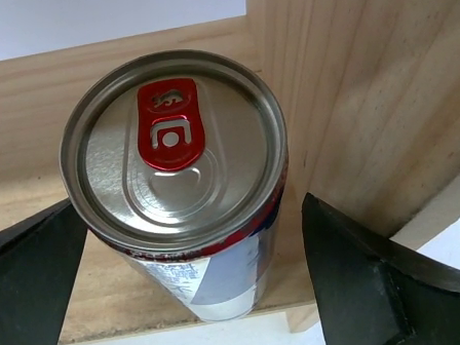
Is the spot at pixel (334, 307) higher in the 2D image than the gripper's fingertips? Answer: No.
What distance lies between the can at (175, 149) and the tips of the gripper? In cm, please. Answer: About 6.3 cm.
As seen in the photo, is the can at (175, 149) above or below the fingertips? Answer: Above.
